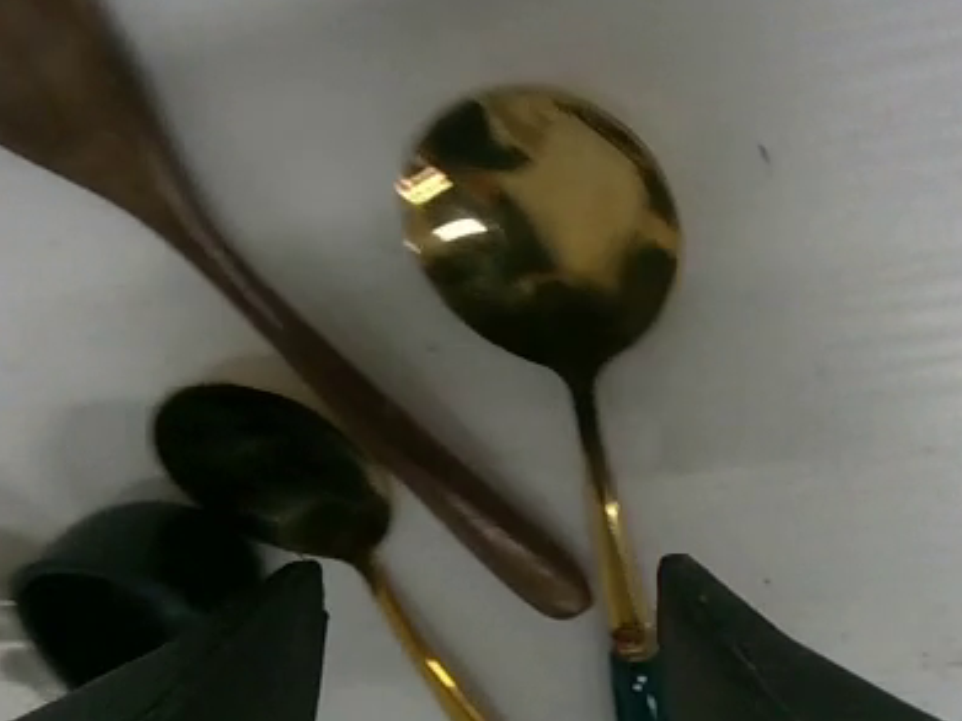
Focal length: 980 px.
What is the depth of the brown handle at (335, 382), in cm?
16.5
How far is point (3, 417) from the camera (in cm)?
18.5
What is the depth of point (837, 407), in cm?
15.4
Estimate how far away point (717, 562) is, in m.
0.173
